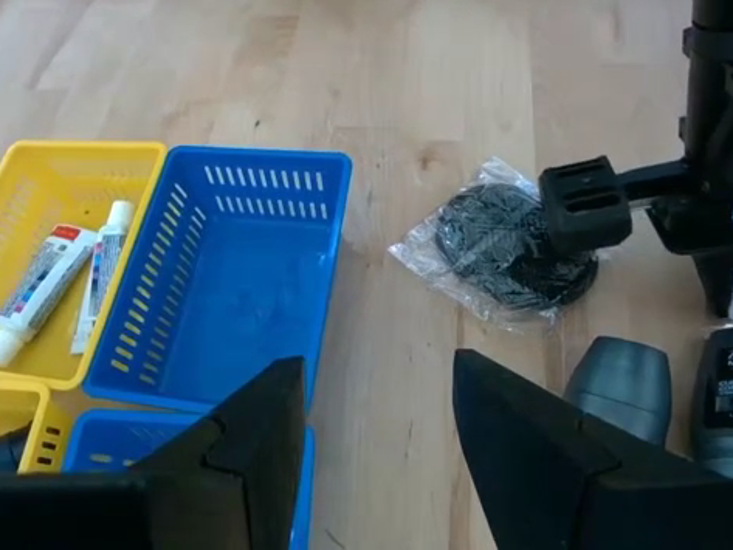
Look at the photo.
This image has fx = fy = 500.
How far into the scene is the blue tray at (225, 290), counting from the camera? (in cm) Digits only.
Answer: 30.7
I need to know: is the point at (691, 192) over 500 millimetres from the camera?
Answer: Nope
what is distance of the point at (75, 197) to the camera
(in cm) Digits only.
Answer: 33.8
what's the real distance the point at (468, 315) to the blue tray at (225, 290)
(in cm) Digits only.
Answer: 14.8
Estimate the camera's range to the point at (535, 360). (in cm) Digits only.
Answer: 27.9
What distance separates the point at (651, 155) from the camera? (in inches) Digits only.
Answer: 13.2
